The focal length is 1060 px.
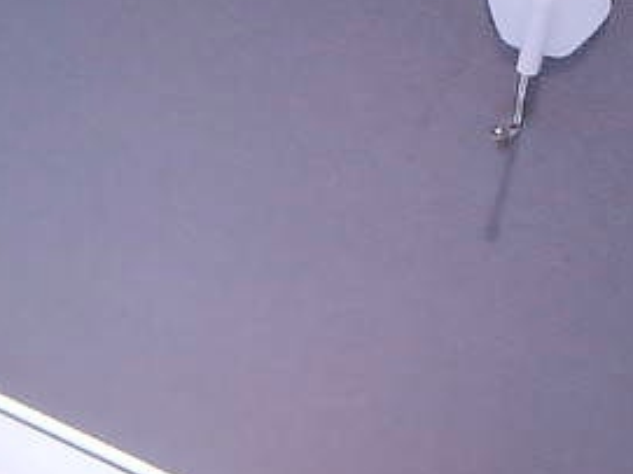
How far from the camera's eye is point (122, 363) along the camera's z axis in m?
0.405

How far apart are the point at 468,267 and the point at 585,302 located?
0.117ft

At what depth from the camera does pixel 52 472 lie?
443 millimetres

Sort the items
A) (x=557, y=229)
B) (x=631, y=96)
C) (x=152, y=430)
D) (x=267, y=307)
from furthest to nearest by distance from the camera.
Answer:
(x=152, y=430) → (x=267, y=307) → (x=557, y=229) → (x=631, y=96)

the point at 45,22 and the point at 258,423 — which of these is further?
the point at 258,423

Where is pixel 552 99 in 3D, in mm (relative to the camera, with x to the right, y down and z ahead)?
(62, -36, 285)

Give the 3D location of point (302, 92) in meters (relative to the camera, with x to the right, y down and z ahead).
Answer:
(-0.004, -0.042, 0.316)

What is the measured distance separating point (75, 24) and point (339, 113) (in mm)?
91

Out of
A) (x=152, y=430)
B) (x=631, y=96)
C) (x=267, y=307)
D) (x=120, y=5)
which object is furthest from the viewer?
(x=152, y=430)

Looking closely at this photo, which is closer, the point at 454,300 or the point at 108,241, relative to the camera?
the point at 454,300

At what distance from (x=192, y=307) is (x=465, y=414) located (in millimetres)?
103

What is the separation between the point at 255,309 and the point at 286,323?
0.012m

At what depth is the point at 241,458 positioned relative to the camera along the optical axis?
0.402 m

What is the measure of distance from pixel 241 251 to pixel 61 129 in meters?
0.073

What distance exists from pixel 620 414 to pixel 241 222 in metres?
0.134

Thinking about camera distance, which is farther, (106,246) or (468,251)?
(106,246)

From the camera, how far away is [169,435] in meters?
0.413

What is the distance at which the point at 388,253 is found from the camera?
330 mm

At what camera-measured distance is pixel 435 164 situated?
30.8cm

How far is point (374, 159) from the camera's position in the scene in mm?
316

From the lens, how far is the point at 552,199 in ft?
0.978

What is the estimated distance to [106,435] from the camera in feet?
1.410

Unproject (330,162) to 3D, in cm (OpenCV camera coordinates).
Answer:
(0.4, -2.2, 32.3)
